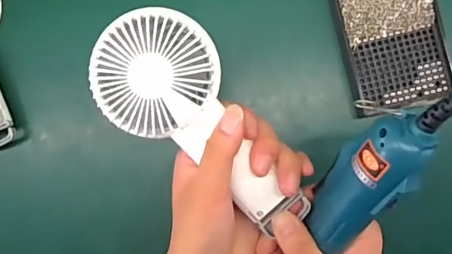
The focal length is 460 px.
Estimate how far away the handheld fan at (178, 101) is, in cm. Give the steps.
Endpoints: (133, 10), (270, 236)
Actual span ≈ 18.2 cm
Apparent span = √((270 − 133)² + (236 − 10)²) = 264 px
Depth = focal length × actual span / apparent span = 460 × 18.2 / 264 = 31.7 cm
